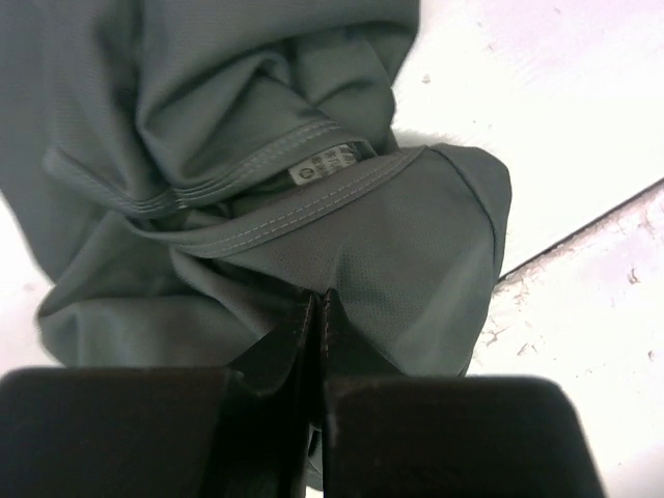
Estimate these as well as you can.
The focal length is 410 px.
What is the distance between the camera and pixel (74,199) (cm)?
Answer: 19.3
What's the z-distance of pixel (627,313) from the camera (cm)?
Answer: 24.0
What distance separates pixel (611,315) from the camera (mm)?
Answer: 240
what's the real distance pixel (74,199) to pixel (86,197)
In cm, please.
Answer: 0.8
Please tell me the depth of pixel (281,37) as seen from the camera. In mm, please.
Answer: 160
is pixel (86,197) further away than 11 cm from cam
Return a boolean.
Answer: true
